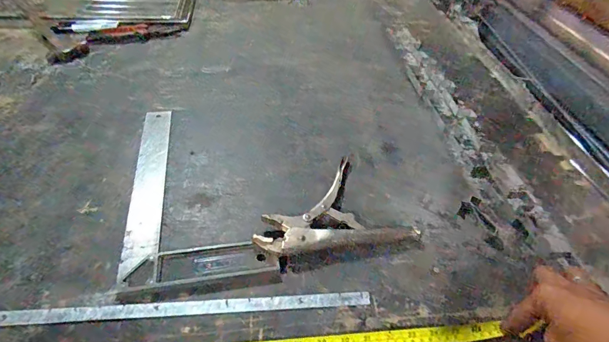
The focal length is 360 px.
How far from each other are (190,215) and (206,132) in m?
0.17

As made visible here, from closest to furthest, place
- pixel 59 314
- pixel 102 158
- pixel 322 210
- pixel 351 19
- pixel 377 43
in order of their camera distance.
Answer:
pixel 59 314, pixel 322 210, pixel 102 158, pixel 377 43, pixel 351 19

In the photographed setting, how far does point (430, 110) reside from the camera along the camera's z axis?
706mm

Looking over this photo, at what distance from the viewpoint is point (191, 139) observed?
0.60m

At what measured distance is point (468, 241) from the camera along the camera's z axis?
1.638ft

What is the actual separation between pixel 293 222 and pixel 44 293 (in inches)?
11.57

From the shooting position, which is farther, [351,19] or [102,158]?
[351,19]

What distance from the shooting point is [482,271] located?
46.7cm

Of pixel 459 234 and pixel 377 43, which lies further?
pixel 377 43

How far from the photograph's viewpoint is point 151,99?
679mm

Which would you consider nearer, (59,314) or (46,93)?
(59,314)

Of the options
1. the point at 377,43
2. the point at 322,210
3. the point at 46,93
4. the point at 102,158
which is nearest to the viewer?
the point at 322,210

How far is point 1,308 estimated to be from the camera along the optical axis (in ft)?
1.29

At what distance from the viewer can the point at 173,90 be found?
2.309ft

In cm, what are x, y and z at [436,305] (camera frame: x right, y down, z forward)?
(15.7, 16.0, 43.3)

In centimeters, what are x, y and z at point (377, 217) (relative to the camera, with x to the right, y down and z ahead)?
(10.4, 6.6, 52.4)

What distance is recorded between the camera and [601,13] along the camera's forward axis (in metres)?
1.25

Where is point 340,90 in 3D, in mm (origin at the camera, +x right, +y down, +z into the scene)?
(73, -164, 743)

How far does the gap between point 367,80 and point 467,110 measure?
0.21 m

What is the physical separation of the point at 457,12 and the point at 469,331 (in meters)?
1.43

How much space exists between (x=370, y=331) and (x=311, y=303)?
0.07m

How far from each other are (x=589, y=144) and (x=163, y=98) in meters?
1.06

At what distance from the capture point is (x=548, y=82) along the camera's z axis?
1.16 m
